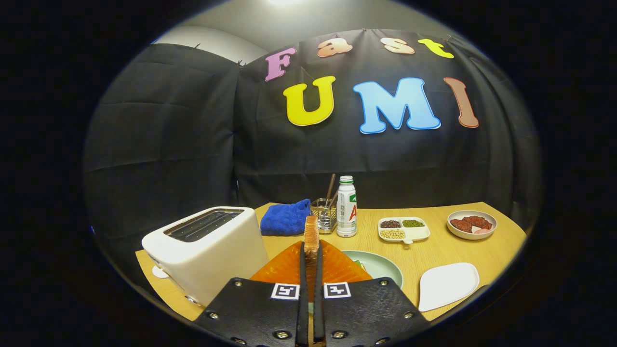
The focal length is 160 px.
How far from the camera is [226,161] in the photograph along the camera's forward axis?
95.0 centimetres

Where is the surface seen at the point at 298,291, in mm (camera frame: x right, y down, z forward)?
(-8, 65, 60)

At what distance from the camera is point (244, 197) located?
1014 mm

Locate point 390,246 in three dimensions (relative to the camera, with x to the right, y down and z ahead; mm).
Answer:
(208, 208, 358)

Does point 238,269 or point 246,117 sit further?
point 246,117

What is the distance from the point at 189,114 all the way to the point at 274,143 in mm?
622

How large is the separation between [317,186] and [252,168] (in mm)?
455

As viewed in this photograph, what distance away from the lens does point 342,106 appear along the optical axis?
661mm

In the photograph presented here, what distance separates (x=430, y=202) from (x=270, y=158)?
864 millimetres

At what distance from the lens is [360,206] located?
69.4 cm

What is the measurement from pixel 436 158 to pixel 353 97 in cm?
48.9

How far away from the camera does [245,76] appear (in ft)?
2.98

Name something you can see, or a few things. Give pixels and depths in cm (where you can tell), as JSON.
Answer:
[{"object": "green plate", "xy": [383, 267], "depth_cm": 25.0}, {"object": "toasted bread slice", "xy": [311, 235]}, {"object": "toaster", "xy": [207, 250], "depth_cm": 13.7}, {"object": "white tray", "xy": [448, 285]}, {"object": "tabletop", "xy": [434, 250], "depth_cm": 27.5}]

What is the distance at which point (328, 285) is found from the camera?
2.60 inches

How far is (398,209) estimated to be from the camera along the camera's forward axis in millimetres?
616

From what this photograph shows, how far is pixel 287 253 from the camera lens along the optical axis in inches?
4.44

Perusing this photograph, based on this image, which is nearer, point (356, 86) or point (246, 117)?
point (356, 86)

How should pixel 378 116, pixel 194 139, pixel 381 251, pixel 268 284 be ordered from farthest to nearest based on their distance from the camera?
1. pixel 194 139
2. pixel 378 116
3. pixel 381 251
4. pixel 268 284
